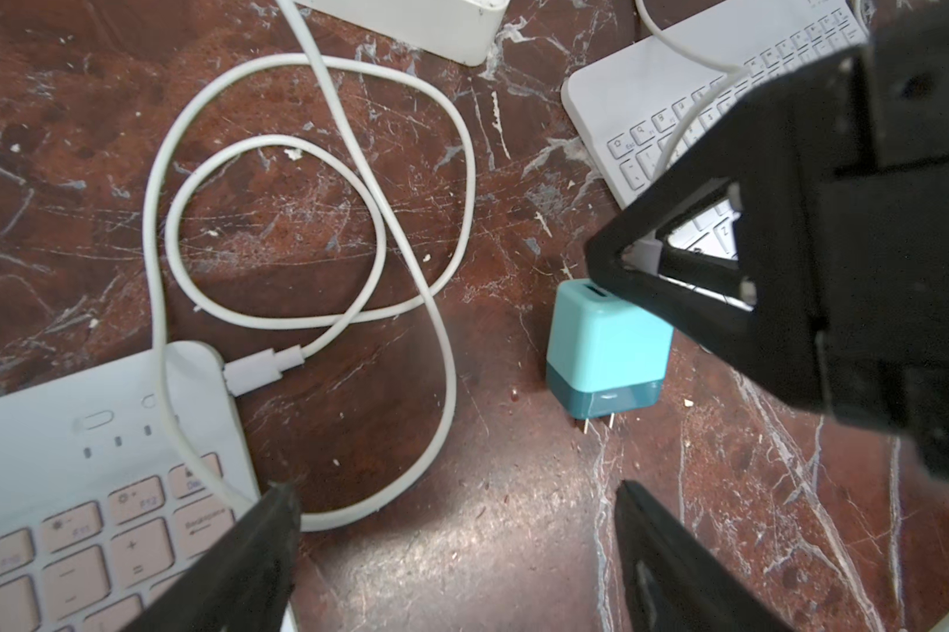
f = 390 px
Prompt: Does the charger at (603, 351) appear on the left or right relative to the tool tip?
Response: Right

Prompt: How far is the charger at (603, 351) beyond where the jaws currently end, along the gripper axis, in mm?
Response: 52 mm

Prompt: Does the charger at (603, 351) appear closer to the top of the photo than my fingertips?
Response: Yes

